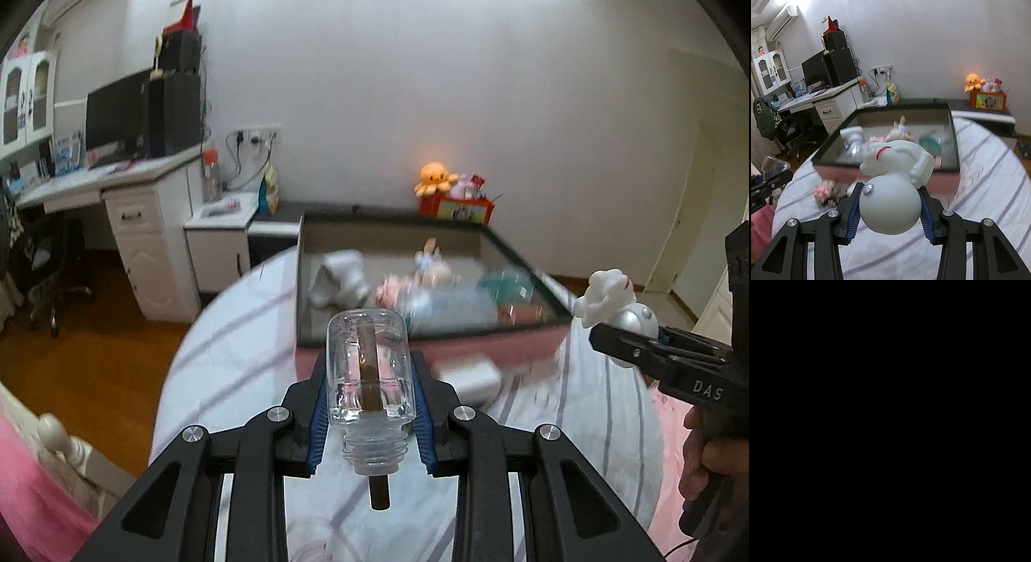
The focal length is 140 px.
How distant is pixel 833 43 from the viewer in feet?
3.44

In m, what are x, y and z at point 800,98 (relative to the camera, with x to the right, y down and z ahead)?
(-1.266, -0.617, 1.663)

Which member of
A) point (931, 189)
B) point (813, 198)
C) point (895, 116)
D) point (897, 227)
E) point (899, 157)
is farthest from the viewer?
point (895, 116)

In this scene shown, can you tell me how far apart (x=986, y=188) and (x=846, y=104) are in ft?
4.24

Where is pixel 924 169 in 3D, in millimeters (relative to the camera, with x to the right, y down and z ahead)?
(24, 21, 97)

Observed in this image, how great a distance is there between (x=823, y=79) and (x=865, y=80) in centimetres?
53.7

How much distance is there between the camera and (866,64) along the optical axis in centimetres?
138.3

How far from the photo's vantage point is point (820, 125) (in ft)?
7.28

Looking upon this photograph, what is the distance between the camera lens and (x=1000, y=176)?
0.19m

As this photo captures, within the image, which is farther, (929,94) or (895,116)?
(929,94)

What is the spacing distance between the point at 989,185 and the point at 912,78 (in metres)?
1.32

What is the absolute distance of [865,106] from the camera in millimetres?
1404

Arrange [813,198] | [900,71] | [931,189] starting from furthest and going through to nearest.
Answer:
[900,71]
[813,198]
[931,189]

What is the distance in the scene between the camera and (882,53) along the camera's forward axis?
1.25m

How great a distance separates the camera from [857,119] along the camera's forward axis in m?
0.43

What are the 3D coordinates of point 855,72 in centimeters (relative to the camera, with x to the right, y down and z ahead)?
(-37.7, -73.5, 138.3)

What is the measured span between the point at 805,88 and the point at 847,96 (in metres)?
1.13

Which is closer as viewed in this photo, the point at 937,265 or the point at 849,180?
the point at 937,265

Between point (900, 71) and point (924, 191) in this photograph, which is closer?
point (924, 191)

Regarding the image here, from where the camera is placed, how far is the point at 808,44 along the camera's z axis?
55.02 inches

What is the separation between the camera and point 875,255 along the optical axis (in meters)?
0.14

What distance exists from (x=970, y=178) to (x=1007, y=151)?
126 millimetres

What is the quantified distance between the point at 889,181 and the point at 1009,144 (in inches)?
51.01
